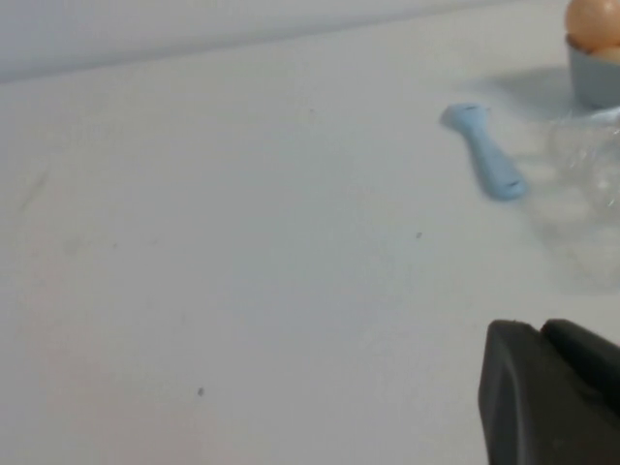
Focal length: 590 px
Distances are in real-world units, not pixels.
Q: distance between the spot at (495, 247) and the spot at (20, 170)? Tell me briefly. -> Roughly 41.9 cm in a straight line.
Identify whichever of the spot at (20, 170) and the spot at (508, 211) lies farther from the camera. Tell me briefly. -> I'd go with the spot at (20, 170).
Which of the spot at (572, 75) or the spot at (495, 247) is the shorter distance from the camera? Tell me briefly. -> The spot at (495, 247) sits closer.
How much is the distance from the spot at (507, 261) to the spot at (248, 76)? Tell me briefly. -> roughly 40.8 cm
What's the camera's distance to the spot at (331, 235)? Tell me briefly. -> Roughly 39.9 cm.
